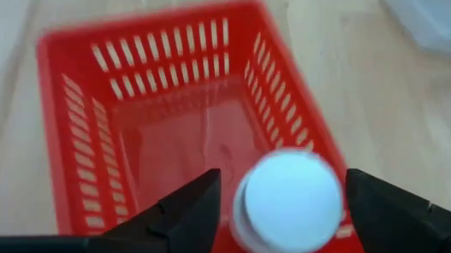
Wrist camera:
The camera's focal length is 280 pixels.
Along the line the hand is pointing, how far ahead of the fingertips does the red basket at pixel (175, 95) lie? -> 8.4 cm.
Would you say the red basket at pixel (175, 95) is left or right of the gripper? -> Left.
